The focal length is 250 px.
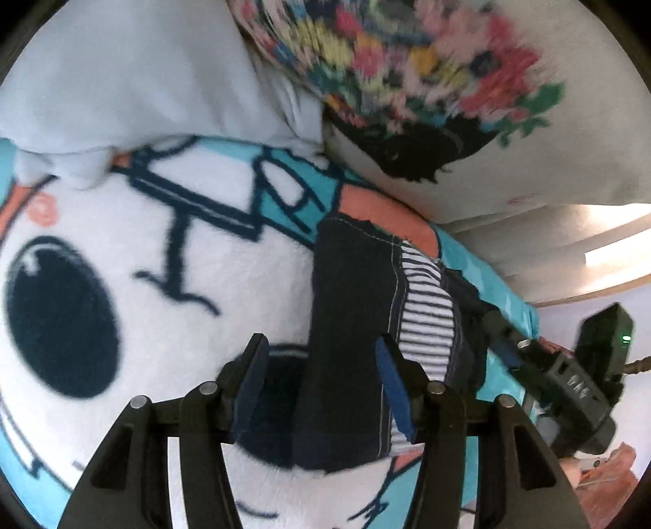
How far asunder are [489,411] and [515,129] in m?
0.122

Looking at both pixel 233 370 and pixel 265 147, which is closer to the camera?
pixel 233 370

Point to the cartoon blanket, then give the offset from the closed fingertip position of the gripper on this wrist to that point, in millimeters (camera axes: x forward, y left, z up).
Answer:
[122, 244], offset (-18, 120, 52)

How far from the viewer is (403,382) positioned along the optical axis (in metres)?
0.082

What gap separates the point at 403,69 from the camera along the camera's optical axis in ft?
0.252

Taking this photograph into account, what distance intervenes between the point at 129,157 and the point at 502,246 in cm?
45.4

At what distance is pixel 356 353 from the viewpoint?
0.446 feet

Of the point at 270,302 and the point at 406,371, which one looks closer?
the point at 406,371

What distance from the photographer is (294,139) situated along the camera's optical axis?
0.570 ft

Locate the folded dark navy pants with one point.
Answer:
(350,326)

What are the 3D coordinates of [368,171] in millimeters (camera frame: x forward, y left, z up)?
(192, -36, 84)

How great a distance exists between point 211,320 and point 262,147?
13.0 centimetres

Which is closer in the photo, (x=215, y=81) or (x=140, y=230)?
(x=215, y=81)

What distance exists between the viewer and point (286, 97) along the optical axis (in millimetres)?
134

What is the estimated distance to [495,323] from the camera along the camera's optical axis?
15.1cm

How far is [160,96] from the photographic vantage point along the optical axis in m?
0.088

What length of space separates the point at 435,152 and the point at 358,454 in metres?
0.185

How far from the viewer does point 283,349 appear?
151 millimetres

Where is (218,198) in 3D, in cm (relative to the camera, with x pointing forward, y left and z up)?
(14.8, 6.9, 4.9)

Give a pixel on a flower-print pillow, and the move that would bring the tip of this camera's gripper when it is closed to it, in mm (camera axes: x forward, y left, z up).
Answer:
[468,122], offset (-42, -69, 107)

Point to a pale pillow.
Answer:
(143, 69)
